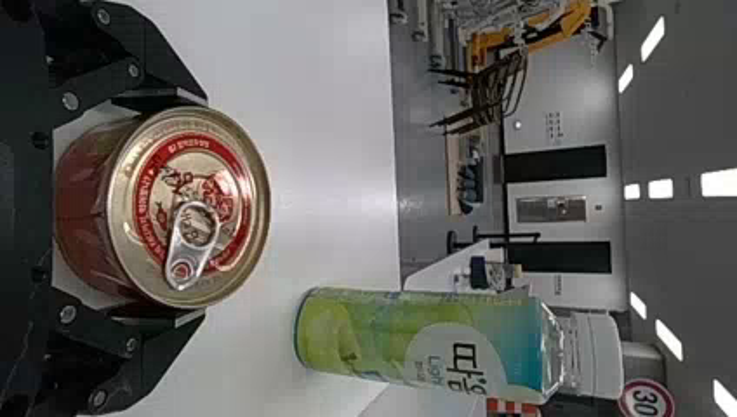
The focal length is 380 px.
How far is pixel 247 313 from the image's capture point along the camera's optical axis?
206 millimetres

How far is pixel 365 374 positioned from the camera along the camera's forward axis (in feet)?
0.732

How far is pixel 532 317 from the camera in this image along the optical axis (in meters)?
0.189

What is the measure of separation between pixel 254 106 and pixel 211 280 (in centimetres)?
11.5

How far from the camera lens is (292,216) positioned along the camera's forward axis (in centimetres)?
24.7

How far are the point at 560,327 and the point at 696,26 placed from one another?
19.304 ft

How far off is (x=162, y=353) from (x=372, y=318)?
0.391 feet

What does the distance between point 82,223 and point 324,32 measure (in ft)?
0.779

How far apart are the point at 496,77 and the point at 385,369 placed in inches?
146.25

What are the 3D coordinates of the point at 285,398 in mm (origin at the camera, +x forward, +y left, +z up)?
(231, 51, -119)

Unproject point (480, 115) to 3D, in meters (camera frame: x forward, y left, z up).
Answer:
(3.452, -1.026, 0.844)

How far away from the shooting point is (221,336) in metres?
0.188

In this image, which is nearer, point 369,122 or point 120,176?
point 120,176

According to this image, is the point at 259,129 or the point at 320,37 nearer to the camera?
the point at 259,129

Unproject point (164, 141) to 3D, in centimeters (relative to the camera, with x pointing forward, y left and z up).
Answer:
(12.8, 7.0, 2.2)

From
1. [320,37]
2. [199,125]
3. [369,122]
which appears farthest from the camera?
[369,122]

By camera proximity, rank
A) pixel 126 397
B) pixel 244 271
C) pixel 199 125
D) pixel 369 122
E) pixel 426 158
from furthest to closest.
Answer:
pixel 426 158 > pixel 369 122 > pixel 244 271 > pixel 199 125 > pixel 126 397

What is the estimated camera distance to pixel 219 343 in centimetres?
18.6

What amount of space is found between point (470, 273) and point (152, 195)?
131.8cm

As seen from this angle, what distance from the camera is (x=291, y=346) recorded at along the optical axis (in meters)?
0.239

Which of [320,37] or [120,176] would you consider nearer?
[120,176]

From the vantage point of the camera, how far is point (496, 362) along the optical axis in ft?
0.611

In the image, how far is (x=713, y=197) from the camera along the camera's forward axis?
13.216 feet
